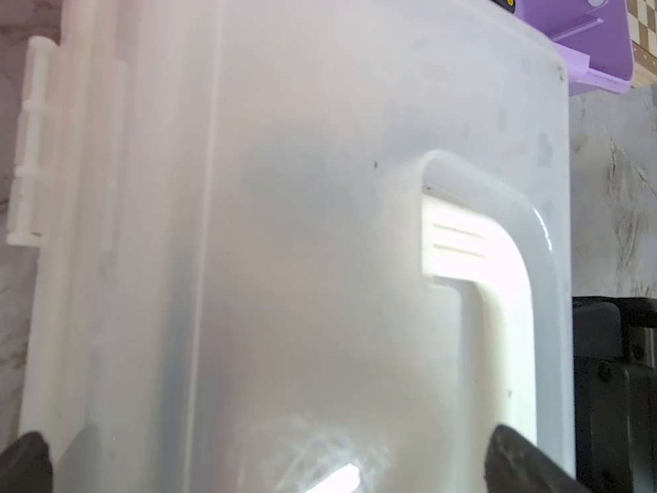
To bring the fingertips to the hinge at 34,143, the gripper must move 0.055 metres to the left, 0.051 metres up and 0.037 metres forward.
